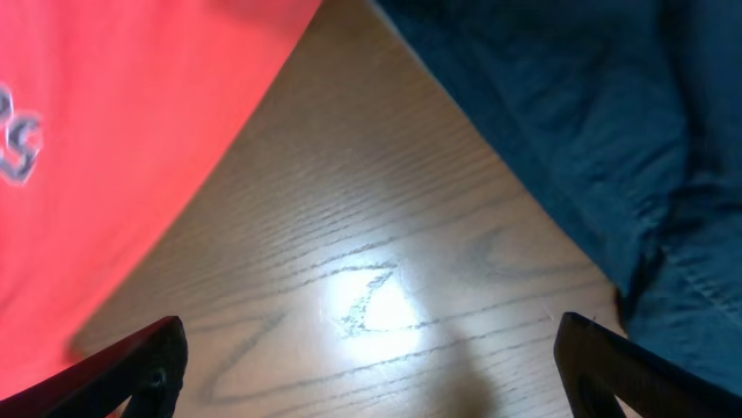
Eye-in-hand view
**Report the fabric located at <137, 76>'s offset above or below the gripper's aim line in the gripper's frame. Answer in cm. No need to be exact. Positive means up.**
+5

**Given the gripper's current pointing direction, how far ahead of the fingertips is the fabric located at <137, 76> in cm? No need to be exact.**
17

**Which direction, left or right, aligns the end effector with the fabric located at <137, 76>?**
left

